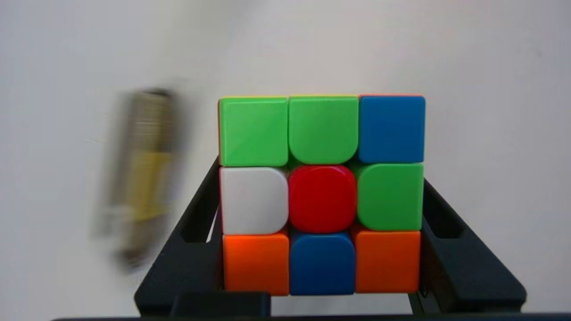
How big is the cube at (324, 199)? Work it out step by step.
Physical size ≈ 1.9 cm
Edge pixels: (288, 199), (356, 199)
Size in pixels = 356 − 288 = 68 px
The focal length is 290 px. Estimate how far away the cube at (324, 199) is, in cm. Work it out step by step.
Distance = focal length × physical size ÷ size in pixels = 290 × 1.9 ÷ 68 = 8.1 cm
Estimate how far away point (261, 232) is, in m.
0.082
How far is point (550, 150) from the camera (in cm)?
17.6
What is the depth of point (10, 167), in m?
0.232
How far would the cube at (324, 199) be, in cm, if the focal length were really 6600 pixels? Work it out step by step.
Distance = focal length × physical size ÷ size in pixels = 6600 × 1.9 ÷ 68 = 184.4 cm
